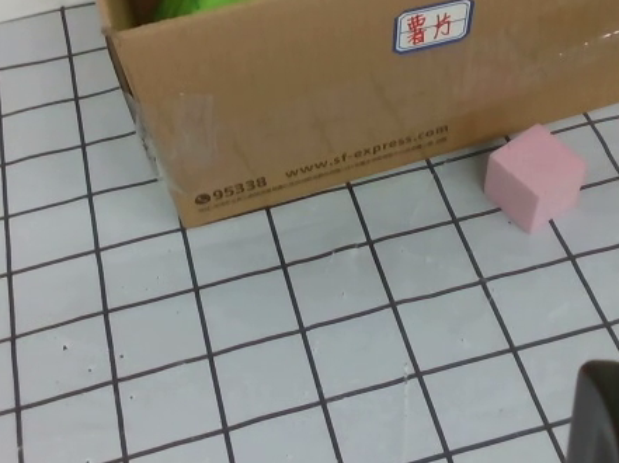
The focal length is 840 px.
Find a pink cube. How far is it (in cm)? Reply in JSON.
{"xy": [535, 177], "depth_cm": 42.9}
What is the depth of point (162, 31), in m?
0.349
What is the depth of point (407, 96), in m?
0.424
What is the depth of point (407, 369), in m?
0.412
